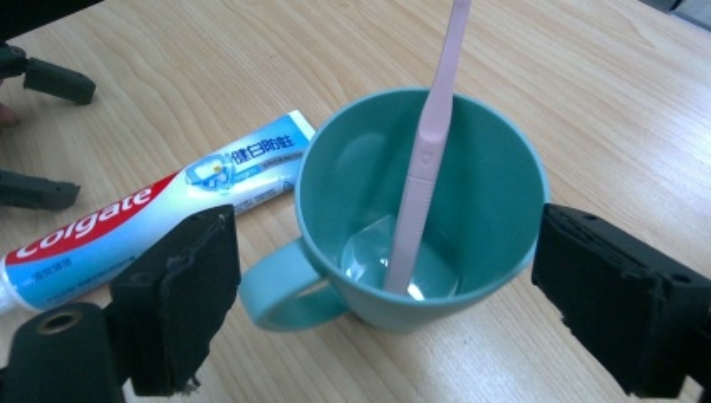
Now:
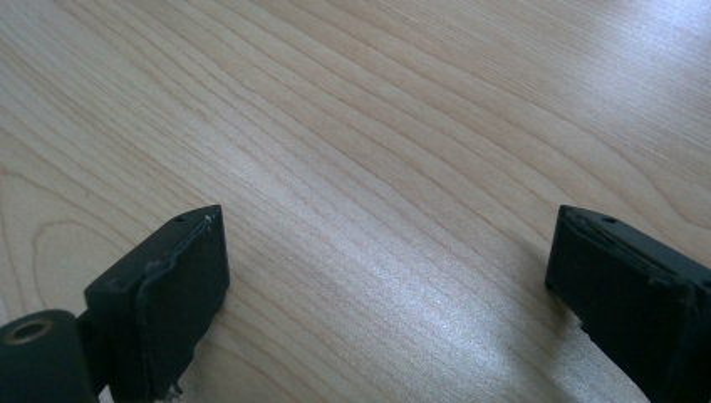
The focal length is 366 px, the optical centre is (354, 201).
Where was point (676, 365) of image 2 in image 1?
on the gripper
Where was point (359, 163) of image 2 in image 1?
out of view
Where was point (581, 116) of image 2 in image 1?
out of view
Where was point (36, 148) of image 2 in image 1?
out of view
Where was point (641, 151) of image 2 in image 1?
out of view
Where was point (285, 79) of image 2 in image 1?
out of view
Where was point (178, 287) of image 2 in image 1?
on the gripper
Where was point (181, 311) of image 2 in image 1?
on the gripper
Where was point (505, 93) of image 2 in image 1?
out of view
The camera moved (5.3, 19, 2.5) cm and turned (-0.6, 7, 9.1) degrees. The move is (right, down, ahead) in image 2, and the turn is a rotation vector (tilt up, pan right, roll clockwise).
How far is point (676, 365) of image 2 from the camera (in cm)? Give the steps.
In image 1: it moves with the camera, so can't triangulate
Depth ≈ 5.6 cm
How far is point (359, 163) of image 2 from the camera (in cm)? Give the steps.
In image 1: out of view, so can't triangulate
Depth ≈ 11.8 cm
